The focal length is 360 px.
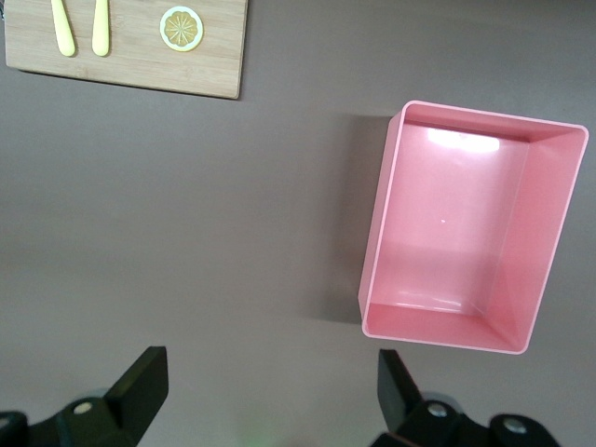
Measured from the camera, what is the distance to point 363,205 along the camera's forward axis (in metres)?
0.569

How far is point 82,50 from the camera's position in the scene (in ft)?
1.683

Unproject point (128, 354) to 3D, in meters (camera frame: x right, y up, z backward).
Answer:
(-0.295, -0.222, -0.615)

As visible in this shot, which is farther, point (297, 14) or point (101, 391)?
point (101, 391)

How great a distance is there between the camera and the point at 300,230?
57.6cm

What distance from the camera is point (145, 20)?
50.4 cm

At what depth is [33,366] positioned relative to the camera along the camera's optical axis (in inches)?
24.33

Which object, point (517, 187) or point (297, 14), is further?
point (517, 187)

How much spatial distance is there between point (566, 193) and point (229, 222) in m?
0.479

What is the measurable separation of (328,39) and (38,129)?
458mm

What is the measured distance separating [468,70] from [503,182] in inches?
7.06

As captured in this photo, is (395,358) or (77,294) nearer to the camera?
(395,358)

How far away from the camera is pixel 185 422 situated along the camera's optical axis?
2.101ft

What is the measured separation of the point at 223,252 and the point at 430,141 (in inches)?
14.49

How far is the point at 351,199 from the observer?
1.862 feet

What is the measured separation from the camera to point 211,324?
1.987 feet

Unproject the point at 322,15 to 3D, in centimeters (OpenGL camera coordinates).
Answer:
(3.2, 30.3, -51.7)
